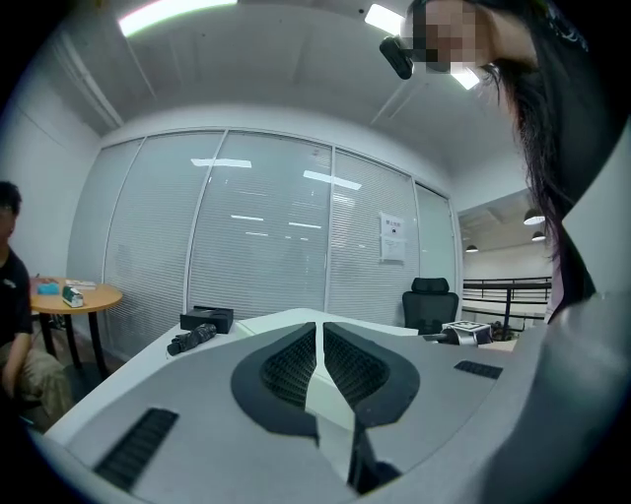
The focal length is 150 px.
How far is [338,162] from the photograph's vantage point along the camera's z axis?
127.1 cm

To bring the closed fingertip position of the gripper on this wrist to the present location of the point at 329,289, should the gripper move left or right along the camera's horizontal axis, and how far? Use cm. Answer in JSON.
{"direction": "right", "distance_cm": 9.9}

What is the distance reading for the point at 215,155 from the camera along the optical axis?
38.94 inches

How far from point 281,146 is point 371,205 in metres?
0.983

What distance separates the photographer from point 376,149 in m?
1.419

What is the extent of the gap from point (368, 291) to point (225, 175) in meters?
1.522

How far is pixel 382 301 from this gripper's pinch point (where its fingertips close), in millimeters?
1328

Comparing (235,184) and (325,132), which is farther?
(325,132)

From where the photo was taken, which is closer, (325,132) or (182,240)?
(182,240)

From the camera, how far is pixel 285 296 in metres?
1.034

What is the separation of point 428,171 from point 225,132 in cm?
247.7

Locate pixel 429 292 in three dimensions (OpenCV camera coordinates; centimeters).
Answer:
(100.5, 36.0, 111.0)

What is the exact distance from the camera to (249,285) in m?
0.981

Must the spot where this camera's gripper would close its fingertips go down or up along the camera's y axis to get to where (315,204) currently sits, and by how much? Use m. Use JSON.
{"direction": "up", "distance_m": 0.444}

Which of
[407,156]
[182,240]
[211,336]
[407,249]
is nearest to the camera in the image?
[211,336]

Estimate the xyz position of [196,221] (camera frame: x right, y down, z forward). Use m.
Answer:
(-0.880, -0.225, 0.917)

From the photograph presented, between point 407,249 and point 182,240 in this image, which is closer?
point 182,240

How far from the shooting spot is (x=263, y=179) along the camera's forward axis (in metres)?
1.080

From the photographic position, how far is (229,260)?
96.1cm

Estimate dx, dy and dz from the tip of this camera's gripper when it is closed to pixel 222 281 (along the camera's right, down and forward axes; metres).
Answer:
(-0.663, 0.148, 0.824)

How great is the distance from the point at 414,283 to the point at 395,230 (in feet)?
1.759

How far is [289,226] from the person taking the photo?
1.095 metres

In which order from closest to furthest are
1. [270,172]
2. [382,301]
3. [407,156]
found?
[270,172], [382,301], [407,156]

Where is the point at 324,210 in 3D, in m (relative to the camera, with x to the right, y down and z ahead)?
(0.073, -0.344, 1.182)

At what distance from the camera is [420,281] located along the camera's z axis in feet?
3.886

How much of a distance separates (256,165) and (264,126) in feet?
1.596

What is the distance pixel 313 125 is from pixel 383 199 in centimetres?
104.5
